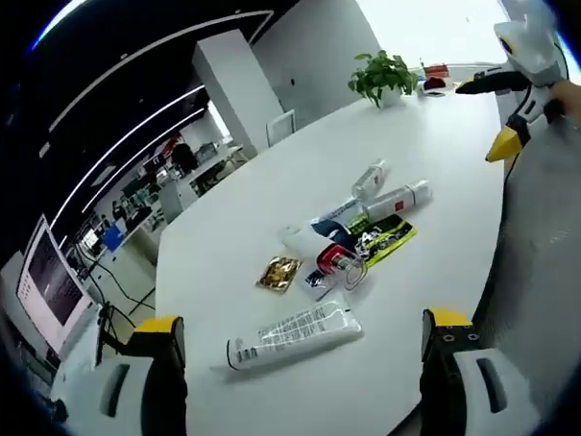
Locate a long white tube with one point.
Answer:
(295, 334)

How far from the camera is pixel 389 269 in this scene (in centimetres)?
22.5

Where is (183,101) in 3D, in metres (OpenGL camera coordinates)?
(-2.944, 3.166, -4.307)

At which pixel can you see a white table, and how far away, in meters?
(277,183), 0.632 meters

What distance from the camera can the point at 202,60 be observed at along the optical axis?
2115 millimetres

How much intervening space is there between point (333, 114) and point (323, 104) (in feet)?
6.429

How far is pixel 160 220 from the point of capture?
2.397 m

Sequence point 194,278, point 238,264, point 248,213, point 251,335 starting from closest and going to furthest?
point 251,335 < point 238,264 < point 194,278 < point 248,213

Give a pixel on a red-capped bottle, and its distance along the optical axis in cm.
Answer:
[337, 259], 23.9 cm

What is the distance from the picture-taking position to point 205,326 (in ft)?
0.946

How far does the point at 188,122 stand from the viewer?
458.5 centimetres

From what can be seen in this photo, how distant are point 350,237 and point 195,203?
38.53 inches

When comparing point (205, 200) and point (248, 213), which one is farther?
point (205, 200)

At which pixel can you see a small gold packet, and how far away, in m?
(278, 274), 0.311 m

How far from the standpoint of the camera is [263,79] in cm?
258.4

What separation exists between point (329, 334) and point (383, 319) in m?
0.060

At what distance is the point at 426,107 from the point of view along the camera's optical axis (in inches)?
26.52

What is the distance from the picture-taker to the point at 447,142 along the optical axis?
0.376m

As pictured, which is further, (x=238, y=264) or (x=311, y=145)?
(x=311, y=145)

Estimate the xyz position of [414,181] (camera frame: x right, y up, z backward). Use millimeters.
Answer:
(235, 72, -331)

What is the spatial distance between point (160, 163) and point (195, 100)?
2.052 m
